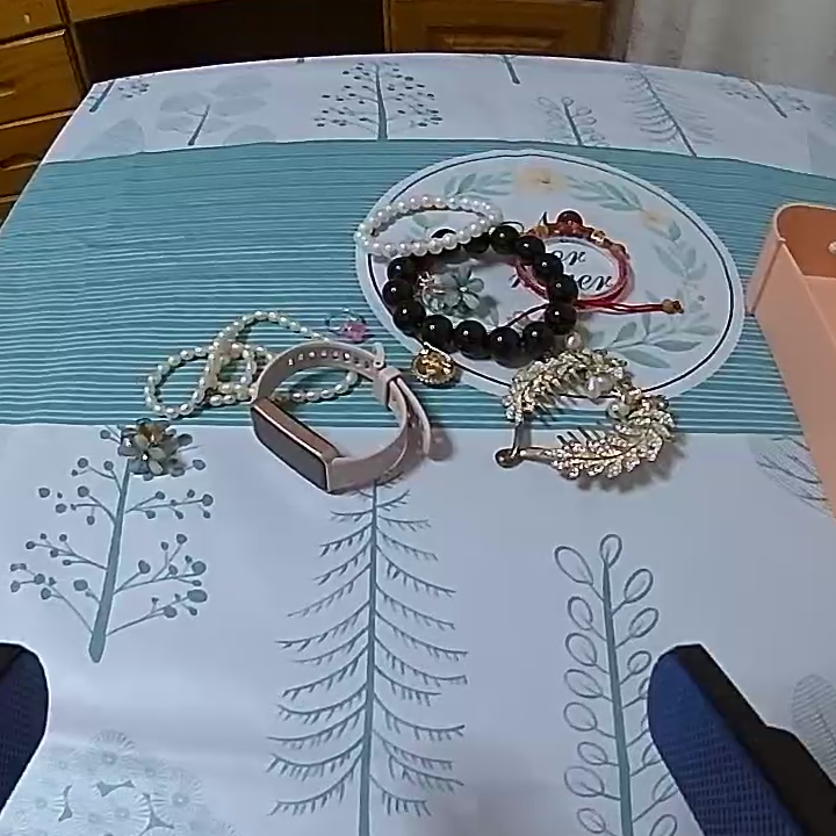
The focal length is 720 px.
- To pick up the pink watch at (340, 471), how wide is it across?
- Close to 5.8cm.
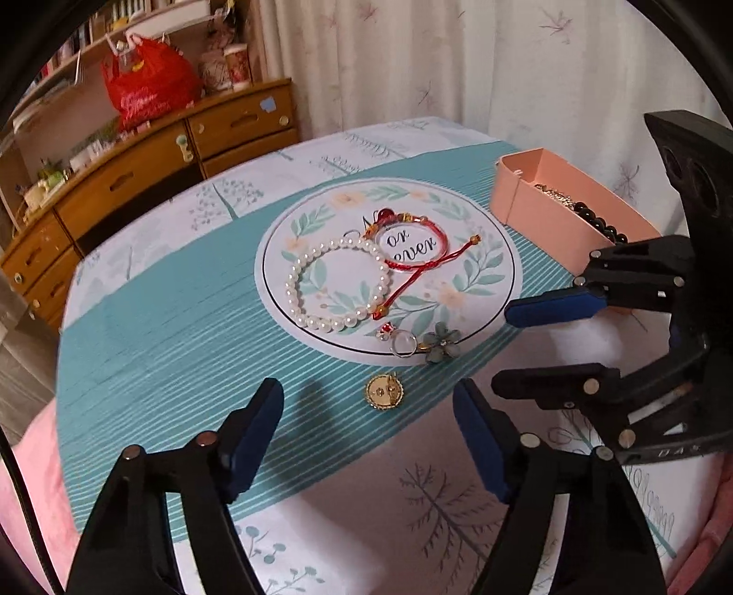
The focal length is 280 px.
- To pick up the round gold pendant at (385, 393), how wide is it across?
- Close to 1.9cm.
